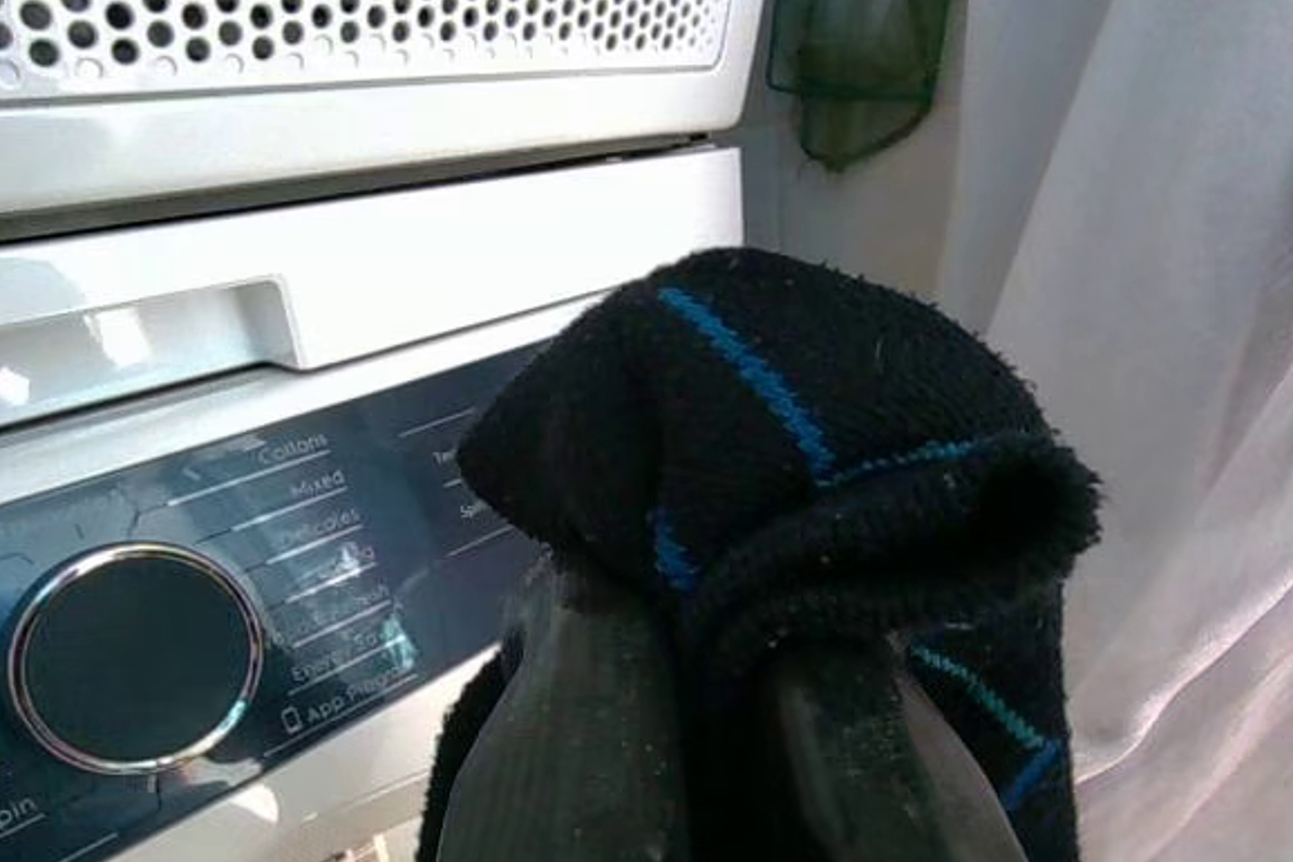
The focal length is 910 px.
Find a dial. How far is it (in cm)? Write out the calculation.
Pixel: (135, 661)
Edge pixels: (133, 542), (133, 773)
Apparent size = 773 - 542 = 231 px
Actual size ≈ 5.5 cm
Depth = focal length · actual size / apparent size = 910 · 5.5 / 231 = 21.7 cm
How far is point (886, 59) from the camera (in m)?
0.403
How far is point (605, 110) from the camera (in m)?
0.300
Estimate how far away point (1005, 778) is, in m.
0.092
